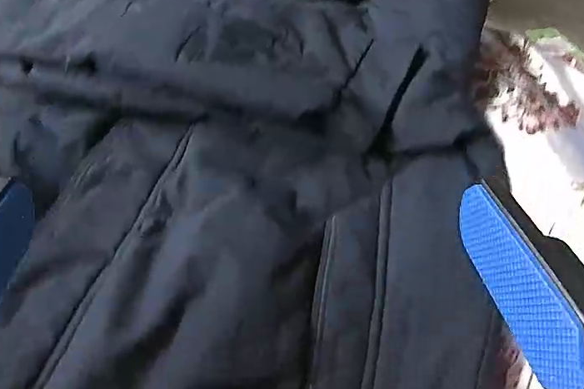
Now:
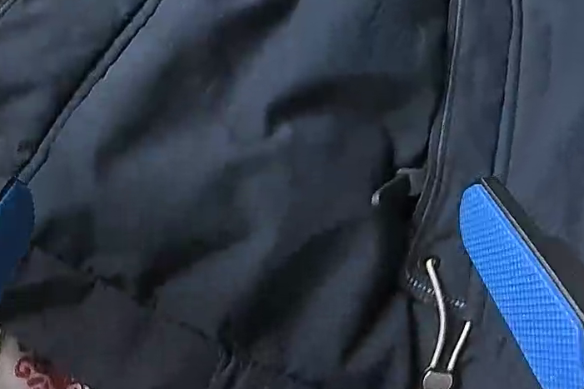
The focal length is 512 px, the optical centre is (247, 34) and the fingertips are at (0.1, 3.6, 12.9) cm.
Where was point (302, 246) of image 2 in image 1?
out of view
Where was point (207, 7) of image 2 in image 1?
[108, 342]
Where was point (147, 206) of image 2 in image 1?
out of view
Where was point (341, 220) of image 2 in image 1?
out of view
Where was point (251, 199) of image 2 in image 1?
out of view
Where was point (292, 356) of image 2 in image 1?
out of view
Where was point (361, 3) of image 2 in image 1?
[227, 324]
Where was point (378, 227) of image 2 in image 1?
out of view
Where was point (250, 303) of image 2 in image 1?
out of view
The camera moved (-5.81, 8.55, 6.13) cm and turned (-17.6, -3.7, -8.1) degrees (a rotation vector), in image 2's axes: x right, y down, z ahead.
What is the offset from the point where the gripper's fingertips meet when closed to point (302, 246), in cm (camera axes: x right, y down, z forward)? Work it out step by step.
In image 1: out of view, so can't triangulate
Estimated depth ≈ 16.1 cm
Right of the camera ≈ 1.9 cm
Down from the camera ≈ 7.1 cm
From the fingertips = (right, down, depth) - fingertips = (1.9, 7.1, 16.1) - (0.1, 3.6, 12.9) = (1.8, 3.5, 3.2) cm
Would the fingertips close on that exact spot? no
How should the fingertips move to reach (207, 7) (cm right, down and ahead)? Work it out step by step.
In image 1: (108, 342)
Lens distortion: too large to triangulate
Estimated depth ≈ 21.0 cm
Right of the camera = (x - centre x) * depth / focal length = (207 - 247) * 21.0 / 512 = -1.6 cm
Down from the camera = (y - centre y) * depth / focal length = (7 - 34) * 21.0 / 512 = -1.1 cm
From the fingertips = (right, down, depth) - fingertips = (-1.6, -1.1, 21.0) - (0.1, 3.6, 12.9) = (-1.7, -4.7, 8.1) cm
Would the fingertips close on that exact spot? no
